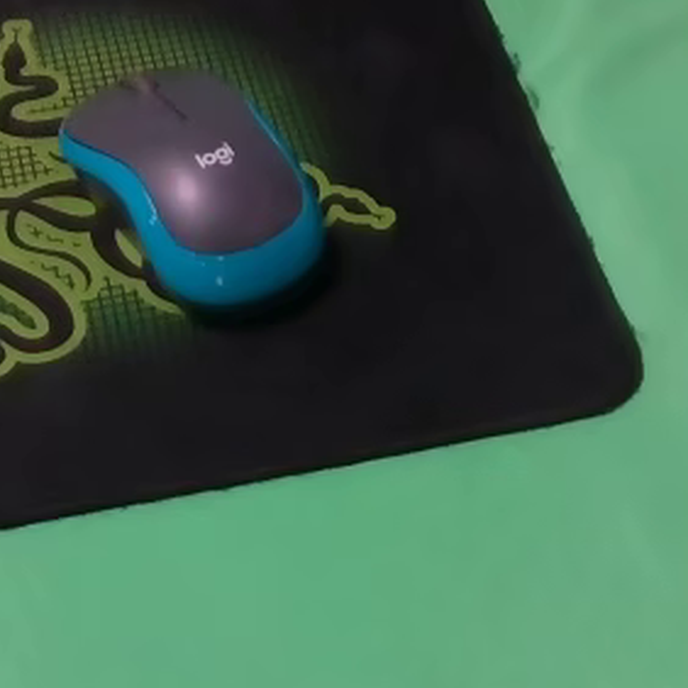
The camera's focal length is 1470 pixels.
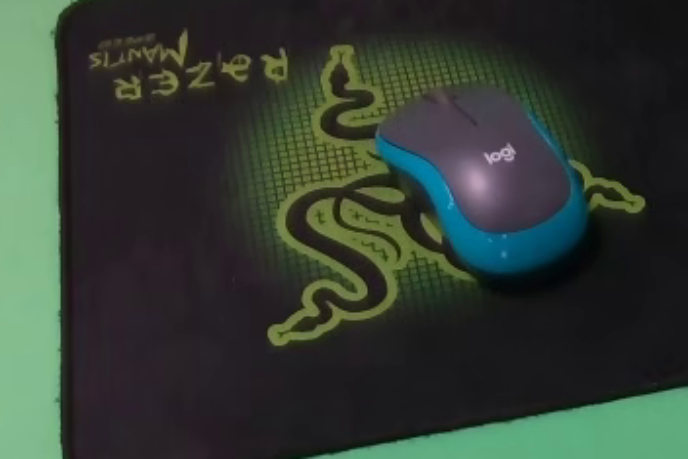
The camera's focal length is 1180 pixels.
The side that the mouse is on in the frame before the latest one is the left.
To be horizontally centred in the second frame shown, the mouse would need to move left.
